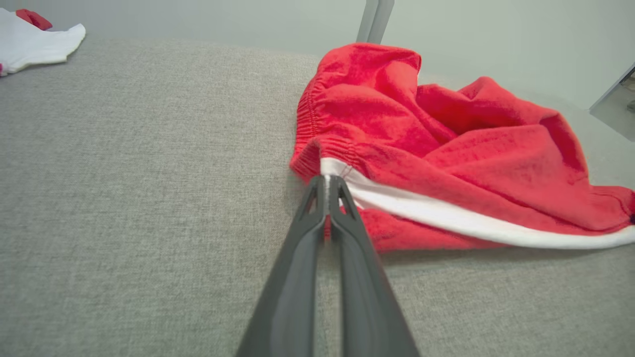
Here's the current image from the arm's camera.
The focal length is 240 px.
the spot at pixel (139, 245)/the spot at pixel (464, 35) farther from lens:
spot at pixel (464, 35)
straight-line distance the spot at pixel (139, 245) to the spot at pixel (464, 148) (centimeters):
20.2
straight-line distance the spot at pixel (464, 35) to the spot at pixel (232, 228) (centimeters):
81.8
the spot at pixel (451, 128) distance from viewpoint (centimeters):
19.7
